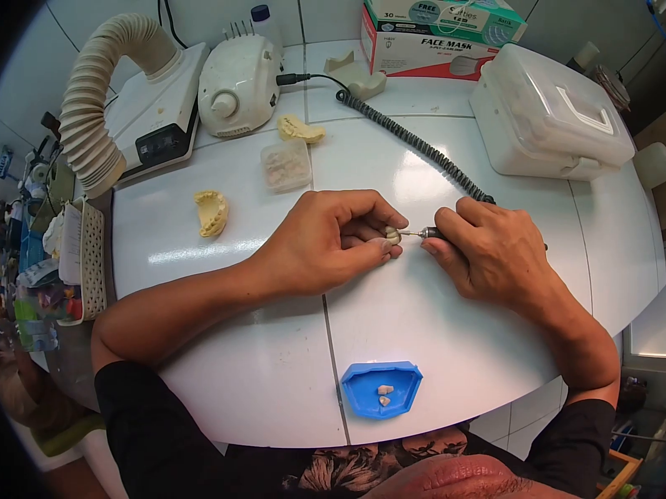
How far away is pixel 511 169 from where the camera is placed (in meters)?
0.26

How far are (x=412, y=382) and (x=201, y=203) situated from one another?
1.029 feet

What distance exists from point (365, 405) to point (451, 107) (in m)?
0.40

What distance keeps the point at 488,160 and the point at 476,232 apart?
0.15 meters

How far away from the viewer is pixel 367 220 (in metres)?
0.25

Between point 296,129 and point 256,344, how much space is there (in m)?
0.25

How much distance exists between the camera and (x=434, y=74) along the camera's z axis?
0.29 m

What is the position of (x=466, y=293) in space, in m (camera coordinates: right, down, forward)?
(0.130, 0.045, 0.226)

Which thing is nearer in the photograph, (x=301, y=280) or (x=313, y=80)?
(x=301, y=280)

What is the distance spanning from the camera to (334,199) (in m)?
0.21

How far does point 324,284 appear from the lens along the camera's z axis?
20.9 centimetres

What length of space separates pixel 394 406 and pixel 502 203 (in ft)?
0.94

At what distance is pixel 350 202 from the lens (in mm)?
212

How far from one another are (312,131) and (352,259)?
16.6 cm

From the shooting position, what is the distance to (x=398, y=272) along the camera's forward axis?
26.4cm

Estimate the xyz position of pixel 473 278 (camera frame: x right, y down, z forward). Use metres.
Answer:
(0.130, 0.028, 0.213)

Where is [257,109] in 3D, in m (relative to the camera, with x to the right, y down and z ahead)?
(-0.098, -0.171, 0.273)

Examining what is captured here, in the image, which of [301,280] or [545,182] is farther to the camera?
[545,182]

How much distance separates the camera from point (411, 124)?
296 millimetres

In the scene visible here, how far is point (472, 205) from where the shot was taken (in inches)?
8.80
